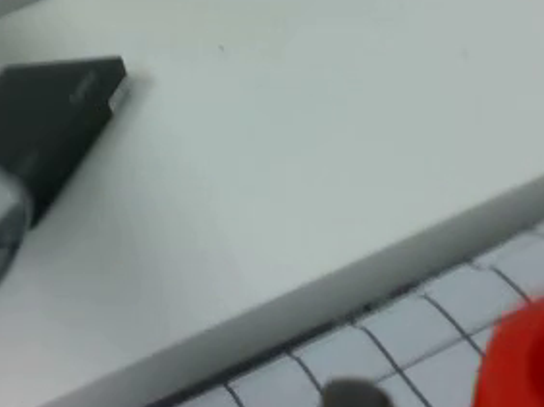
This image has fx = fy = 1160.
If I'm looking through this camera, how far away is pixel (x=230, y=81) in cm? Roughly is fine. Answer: Somewhere near 95 cm.
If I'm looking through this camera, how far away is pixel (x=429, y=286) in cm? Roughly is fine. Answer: Somewhere near 67 cm.
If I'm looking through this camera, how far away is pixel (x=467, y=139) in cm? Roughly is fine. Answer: Somewhere near 79 cm.
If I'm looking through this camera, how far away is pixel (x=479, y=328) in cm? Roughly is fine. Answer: Somewhere near 63 cm.
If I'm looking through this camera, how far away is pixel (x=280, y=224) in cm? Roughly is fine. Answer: Somewhere near 77 cm.
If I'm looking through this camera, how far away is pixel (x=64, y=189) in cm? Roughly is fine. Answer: Somewhere near 87 cm.
